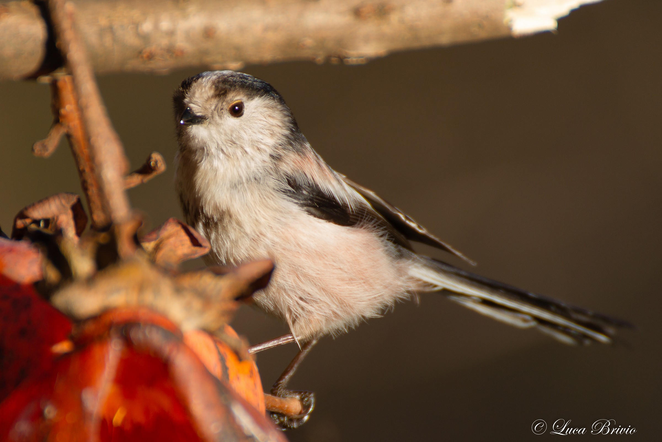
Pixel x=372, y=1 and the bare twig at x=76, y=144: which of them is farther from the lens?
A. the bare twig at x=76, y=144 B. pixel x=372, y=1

B

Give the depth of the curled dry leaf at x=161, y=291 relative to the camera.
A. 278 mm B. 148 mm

B

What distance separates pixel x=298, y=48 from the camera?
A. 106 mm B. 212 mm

B

